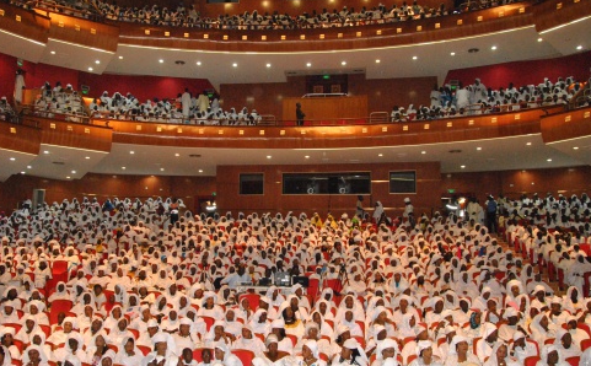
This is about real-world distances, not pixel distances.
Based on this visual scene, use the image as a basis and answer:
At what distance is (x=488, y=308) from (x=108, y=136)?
13.2m

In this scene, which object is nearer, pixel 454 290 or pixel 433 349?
pixel 433 349

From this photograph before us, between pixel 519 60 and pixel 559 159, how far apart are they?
3764 millimetres

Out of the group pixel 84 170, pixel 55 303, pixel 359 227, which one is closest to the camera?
pixel 55 303

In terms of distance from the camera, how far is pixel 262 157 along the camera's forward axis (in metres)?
21.9

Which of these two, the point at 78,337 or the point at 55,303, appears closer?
the point at 78,337

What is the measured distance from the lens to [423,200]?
2193 centimetres

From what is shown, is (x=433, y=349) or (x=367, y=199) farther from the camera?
(x=367, y=199)

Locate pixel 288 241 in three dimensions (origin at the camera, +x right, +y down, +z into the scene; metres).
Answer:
(-0.18, 1.41, 15.72)

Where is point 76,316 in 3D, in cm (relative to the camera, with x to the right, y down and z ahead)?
(-317, 193, 932)

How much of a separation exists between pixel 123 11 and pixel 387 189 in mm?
11314

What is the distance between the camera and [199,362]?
7132mm

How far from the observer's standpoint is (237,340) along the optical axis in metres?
8.07

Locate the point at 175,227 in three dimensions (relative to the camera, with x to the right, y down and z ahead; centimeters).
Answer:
(-320, 119, 1722)

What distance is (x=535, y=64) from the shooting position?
22.3 metres

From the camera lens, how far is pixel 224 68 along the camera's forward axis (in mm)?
22729

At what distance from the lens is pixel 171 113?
821 inches

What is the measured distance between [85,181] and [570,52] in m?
17.3

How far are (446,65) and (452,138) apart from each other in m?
4.55

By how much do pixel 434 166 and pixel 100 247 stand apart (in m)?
11.9

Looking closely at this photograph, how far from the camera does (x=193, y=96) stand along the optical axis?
24590mm

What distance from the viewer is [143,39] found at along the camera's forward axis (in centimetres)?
2063

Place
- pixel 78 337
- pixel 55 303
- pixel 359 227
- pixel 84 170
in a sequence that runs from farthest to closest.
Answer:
pixel 84 170 > pixel 359 227 > pixel 55 303 > pixel 78 337
